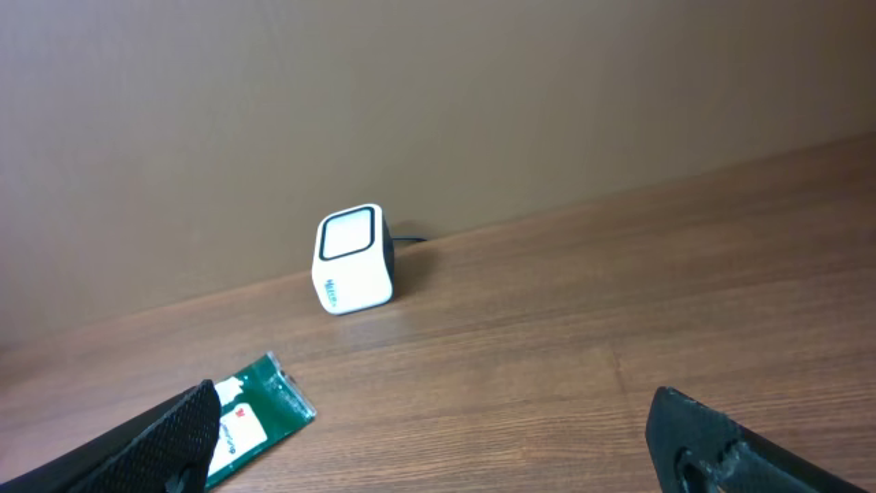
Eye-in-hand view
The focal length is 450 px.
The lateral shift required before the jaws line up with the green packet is 0.150 m to the left.
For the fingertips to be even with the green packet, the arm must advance 0.227 m.
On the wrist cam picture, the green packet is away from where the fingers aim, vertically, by 0.231 m down.
